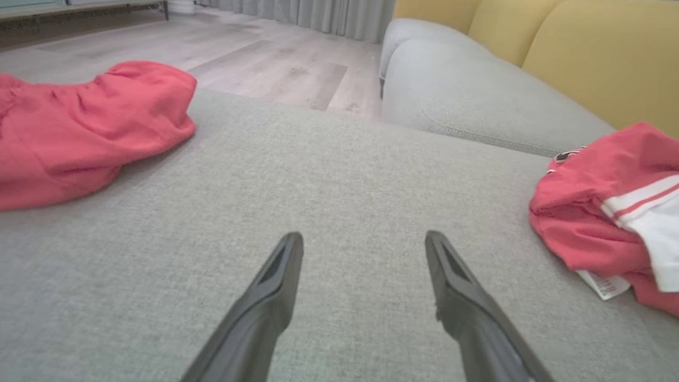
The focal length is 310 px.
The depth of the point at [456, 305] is seventy-five millimetres.
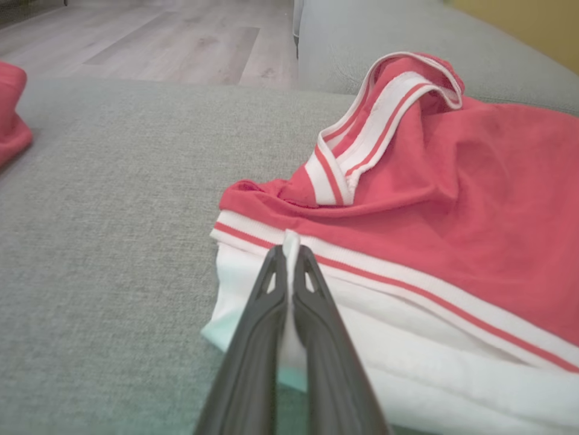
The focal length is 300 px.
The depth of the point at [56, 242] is one hundred thirty-nine millimetres.
